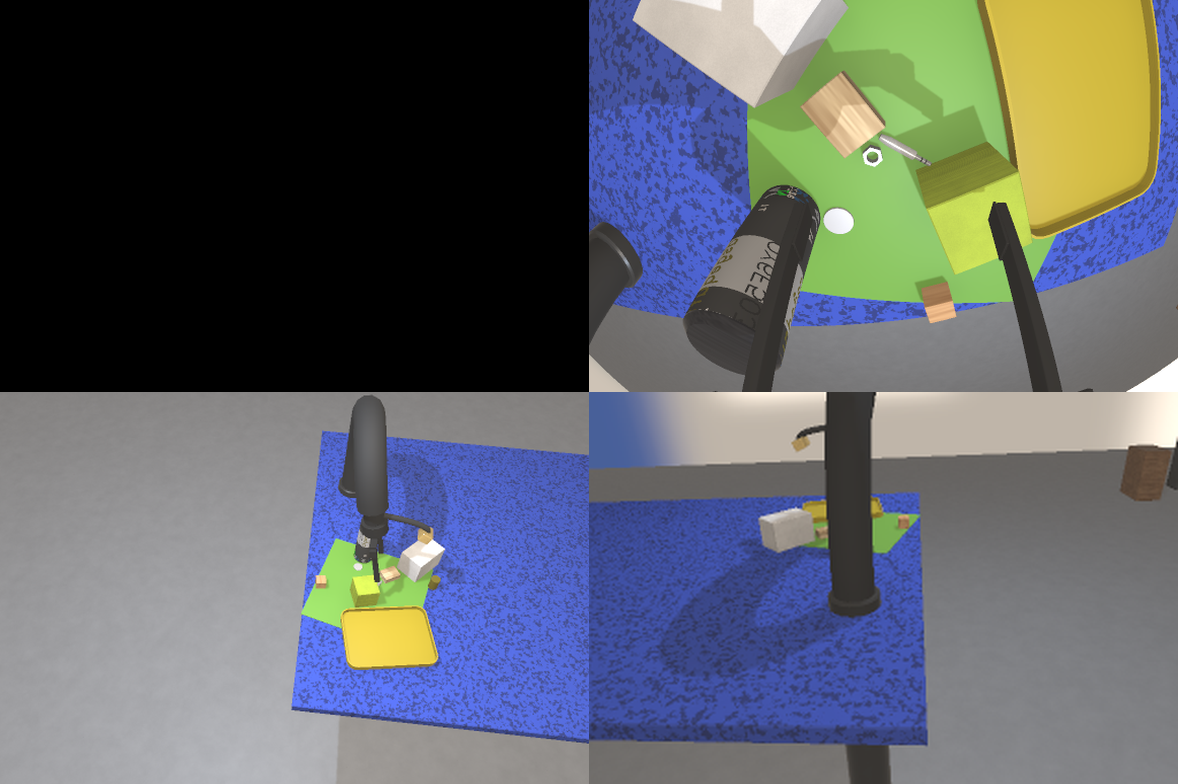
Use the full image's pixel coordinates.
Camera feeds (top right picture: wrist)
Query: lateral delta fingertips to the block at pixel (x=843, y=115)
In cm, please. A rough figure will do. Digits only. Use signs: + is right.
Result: -4
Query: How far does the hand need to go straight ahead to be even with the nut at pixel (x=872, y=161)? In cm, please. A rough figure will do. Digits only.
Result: 7
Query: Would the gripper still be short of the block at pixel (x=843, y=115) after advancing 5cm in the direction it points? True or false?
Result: true
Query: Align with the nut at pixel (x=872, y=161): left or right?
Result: left
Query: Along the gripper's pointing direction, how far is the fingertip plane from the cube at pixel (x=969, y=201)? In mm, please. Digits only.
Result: 16
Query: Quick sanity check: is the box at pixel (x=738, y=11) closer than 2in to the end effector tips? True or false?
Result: false
